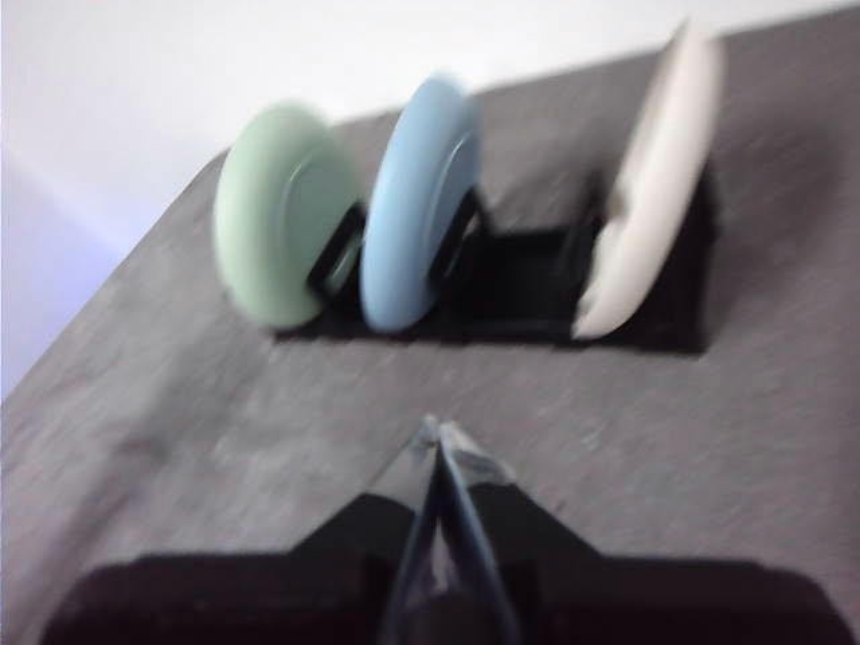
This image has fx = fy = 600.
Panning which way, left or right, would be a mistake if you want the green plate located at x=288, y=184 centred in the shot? Right
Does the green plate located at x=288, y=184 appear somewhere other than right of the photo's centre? Yes
